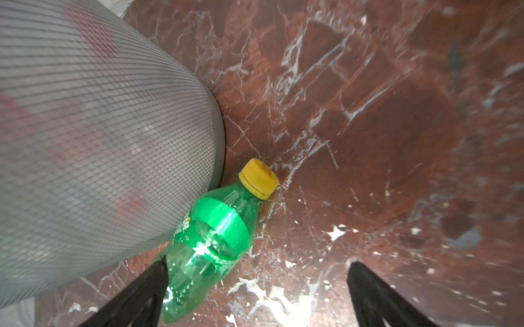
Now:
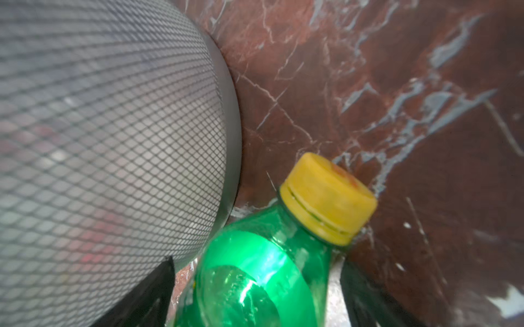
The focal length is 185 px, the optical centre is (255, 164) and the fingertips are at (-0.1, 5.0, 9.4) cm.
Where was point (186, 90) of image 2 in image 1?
[195, 121]
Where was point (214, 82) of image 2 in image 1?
[210, 117]
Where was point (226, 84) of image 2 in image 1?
[218, 119]
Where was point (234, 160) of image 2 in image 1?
[219, 164]
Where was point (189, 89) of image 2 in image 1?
[197, 121]
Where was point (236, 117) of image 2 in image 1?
[222, 139]
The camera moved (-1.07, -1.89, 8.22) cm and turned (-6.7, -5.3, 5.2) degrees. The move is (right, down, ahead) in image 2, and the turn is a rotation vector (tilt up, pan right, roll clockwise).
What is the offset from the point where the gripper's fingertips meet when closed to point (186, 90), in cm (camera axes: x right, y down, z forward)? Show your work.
Same point in image 1: (195, 121)
Lens distortion: small
With the camera's turn undone = (195, 121) rotated by (6.7, 5.3, -5.2) degrees = (207, 104)
Shift in x = 207 − 186 = 21 px
Pixels from centre = 207 − 255 = -48 px
Depth = (focal length × move right − pixels from centre × move ahead) / shift = (185 × (-1.07) − (-48) × 8.22) / 21 = (-197.95 − (-394.56)) / 21 = 196.61 / 21 = 9.4 cm
Right of the camera ≈ -3.5 cm
Down from the camera ≈ -3.5 cm
From the fingertips = (right, down, depth) − fingertips = (-3.5, -3.5, 9.4) − (-0.1, 5.0, 9.4) = (-3.4, -8.5, 0.0) cm
Would closing now pinch that exact spot? no
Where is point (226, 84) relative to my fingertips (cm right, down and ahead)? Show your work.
Same point in image 1: (218, 119)
Lens distortion: small
With the camera's turn undone = (218, 119) rotated by (6.7, 5.3, -5.2) degrees = (230, 99)
Shift in y = 99 − 84 = 15 px
Pixels from centre = 99 − 164 = -65 px
Depth = (focal length × move down − pixels from centre × move ahead) / shift = (185 × (-1.89) − (-65) × 8.22) / 15 = (-349.65 − (-534.3)) / 15 = 184.65 / 15 = 12.3 cm
Right of the camera ≈ -2.0 cm
Down from the camera ≈ -5.0 cm
From the fingertips = (right, down, depth) − fingertips = (-2.0, -5.0, 12.3) − (-0.1, 5.0, 9.4) = (-1.9, -10.0, 2.9) cm
Would closing now pinch that exact spot? no
